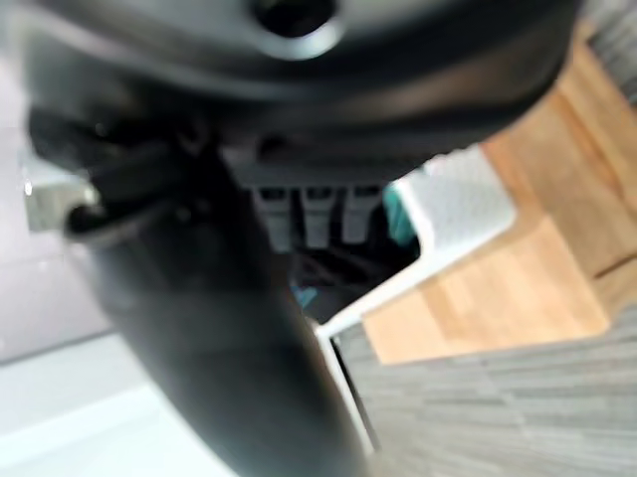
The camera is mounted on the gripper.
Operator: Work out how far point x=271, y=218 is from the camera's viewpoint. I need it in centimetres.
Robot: 11.1 centimetres
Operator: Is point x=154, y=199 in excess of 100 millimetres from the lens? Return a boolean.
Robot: False
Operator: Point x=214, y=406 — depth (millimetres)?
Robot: 62 millimetres
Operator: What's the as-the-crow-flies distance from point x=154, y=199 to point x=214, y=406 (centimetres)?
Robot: 4.3 centimetres
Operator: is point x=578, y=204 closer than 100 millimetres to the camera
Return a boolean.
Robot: False
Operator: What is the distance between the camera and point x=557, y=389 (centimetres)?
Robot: 73.4 centimetres
